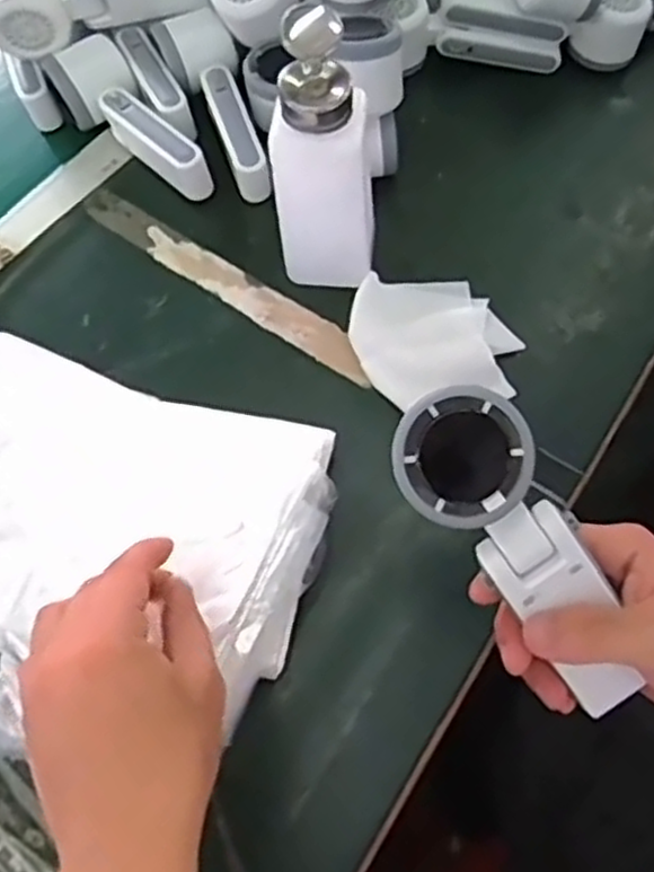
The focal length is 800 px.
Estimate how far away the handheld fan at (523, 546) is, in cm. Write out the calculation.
Edges: (411, 406), (644, 686)
Actual size ≈ 15.5 cm
Size in the image = √((644 − 411)² + (686 − 406)²) = 364 px
Distance = focal length × actual size ÷ size in the image = 800 × 15.5 ÷ 364 = 34.1 cm
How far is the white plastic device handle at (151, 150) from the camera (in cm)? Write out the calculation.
Edges: (100, 98), (214, 190)
Actual size ≈ 10.7 cm
Size in the image = √((214 − 100)² + (190 − 98)²) = 146 px
Distance = focal length × actual size ÷ size in the image = 800 × 10.7 ÷ 146 = 58.6 cm
